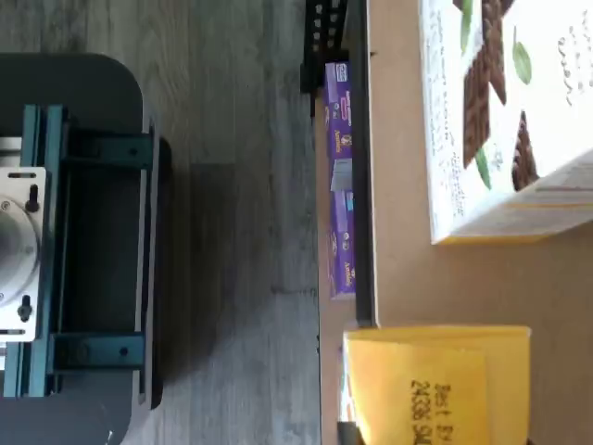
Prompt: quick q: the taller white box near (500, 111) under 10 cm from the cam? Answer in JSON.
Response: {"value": false}

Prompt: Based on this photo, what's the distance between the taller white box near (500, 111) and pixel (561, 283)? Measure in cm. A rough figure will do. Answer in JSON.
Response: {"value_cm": 14}

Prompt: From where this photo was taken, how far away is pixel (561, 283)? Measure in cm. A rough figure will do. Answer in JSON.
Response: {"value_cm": 29}

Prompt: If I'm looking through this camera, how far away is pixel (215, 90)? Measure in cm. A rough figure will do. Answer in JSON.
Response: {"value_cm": 107}

